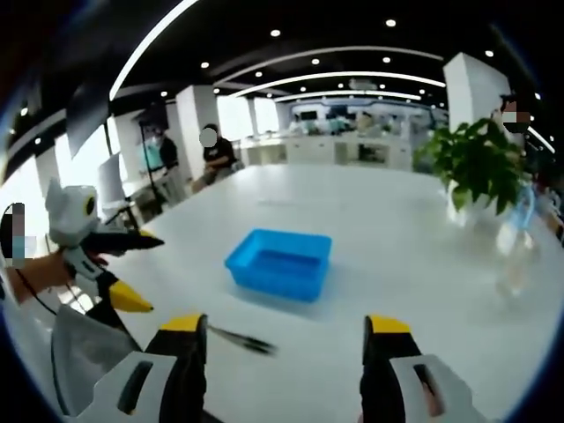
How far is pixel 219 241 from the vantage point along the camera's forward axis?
482 millimetres

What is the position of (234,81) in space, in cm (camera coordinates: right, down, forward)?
(-108.3, -316.8, 315.4)

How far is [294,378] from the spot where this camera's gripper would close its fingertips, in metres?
0.146

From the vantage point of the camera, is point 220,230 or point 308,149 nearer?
point 220,230

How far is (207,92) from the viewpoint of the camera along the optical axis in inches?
109.33

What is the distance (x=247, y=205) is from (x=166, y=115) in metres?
1.427

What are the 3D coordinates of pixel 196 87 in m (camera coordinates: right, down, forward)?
(-1.625, -2.563, 2.530)

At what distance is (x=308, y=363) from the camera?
19.7cm

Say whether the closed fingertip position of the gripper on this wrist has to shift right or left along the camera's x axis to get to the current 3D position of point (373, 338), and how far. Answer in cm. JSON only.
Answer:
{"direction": "right", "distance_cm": 5.2}

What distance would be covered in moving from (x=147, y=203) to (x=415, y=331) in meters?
2.682

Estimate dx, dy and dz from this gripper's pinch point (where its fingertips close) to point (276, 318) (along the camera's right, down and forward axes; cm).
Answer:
(-1.6, 8.6, 14.3)

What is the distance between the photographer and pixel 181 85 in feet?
7.686

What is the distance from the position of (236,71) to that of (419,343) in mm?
4079

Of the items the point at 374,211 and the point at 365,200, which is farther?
the point at 365,200

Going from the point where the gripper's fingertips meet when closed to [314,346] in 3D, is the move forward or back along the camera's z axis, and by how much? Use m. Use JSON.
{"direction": "forward", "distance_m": 0.093}

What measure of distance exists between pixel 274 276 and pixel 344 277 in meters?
0.133

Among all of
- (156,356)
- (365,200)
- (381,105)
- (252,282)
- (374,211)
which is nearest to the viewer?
(156,356)

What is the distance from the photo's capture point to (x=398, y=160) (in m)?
2.017

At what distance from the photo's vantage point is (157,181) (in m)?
1.777

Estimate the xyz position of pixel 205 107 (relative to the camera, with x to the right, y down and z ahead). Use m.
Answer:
(-1.510, -2.276, 2.880)

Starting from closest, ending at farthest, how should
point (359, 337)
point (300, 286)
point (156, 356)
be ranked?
point (156, 356) < point (359, 337) < point (300, 286)

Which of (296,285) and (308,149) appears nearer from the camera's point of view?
(296,285)

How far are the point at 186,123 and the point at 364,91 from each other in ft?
14.052

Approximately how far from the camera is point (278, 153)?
10.537ft

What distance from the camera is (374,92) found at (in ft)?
11.475

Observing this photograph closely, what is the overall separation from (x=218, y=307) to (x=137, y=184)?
254.3 cm

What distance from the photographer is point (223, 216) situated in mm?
616
